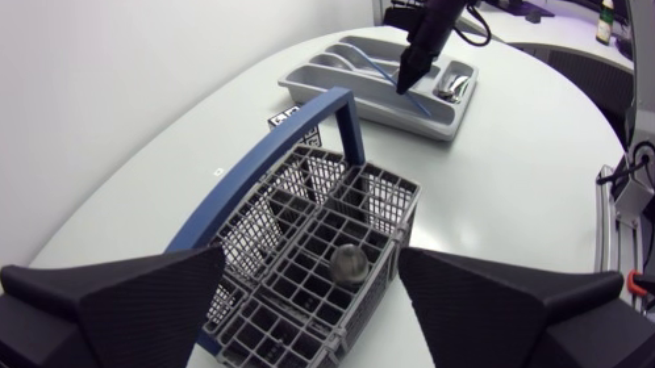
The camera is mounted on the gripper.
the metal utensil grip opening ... 0.029 meters
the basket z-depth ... 0.199 meters
